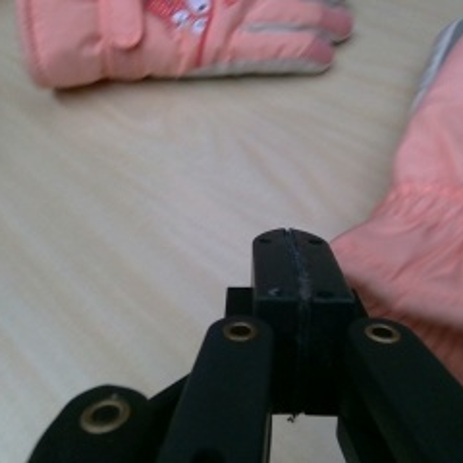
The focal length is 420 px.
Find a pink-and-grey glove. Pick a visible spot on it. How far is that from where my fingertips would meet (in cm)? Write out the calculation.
Where the fingertips would meet: at (277, 255), depth: about 11.2 cm
Pink-and-grey glove: at (93, 41), depth: about 23.9 cm
Forward = object depth - fingertip depth = 23.9 - 11.2 = 12.7 cm
Right of the fingertips: about -9.5 cm
Down from the fingertips: about -11.5 cm
Total distance = sqrt(forward^2 + right^2 + down^2) = sqrt(12.7^2 + (-9.5)^2 + (-11.5)^2) = 19.6 cm
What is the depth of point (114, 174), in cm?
23.0
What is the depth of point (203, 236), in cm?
20.5
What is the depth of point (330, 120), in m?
0.244
